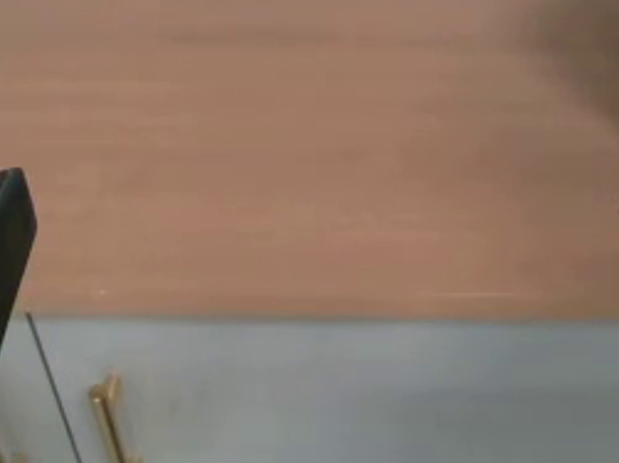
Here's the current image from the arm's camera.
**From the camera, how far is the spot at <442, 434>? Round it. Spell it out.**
Eighteen inches.

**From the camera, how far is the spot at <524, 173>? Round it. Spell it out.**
Eighteen inches.

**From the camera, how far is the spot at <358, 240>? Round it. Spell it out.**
Sixteen inches.

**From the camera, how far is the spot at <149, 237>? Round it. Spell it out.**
Sixteen inches.

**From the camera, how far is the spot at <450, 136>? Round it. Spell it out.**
Nineteen inches.

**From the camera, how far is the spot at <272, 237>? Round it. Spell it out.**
Sixteen inches.

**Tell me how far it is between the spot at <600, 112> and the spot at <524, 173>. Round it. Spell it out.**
Three inches.

